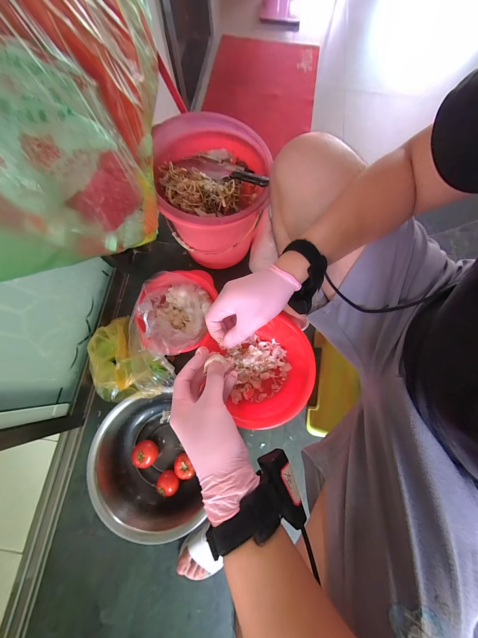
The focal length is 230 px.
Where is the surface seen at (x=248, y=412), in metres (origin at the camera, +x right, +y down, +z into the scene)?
(0.028, 0.280, 0.679)

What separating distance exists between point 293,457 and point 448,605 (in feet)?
1.687

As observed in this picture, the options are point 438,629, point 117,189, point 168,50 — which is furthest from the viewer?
point 168,50

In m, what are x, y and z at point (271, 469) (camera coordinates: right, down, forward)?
(0.036, 0.169, 0.254)

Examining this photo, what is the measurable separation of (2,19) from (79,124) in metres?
0.084

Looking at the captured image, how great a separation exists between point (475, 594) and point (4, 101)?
0.701 metres

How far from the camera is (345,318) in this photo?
1.485 feet

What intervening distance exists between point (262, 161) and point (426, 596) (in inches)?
34.36

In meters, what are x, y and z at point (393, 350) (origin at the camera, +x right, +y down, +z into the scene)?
(0.252, 0.052, 0.371)

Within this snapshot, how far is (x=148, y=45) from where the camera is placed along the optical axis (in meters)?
0.370

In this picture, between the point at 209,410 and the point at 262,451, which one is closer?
the point at 209,410

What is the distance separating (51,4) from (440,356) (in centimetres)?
57.9

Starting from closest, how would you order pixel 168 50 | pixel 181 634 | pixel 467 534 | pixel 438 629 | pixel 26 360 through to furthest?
1. pixel 438 629
2. pixel 467 534
3. pixel 26 360
4. pixel 181 634
5. pixel 168 50

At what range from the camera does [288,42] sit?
5.274 feet

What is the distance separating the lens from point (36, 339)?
22.00 inches

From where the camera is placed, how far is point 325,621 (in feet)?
0.622

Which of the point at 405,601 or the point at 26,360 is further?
the point at 26,360

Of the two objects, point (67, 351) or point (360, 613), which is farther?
point (67, 351)

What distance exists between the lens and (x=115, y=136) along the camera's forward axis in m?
0.330

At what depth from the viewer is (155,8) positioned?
74.4 cm

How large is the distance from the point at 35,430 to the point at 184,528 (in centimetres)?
46.0

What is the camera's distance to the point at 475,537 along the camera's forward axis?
0.851 feet

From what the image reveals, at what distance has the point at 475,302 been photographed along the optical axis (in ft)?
0.770
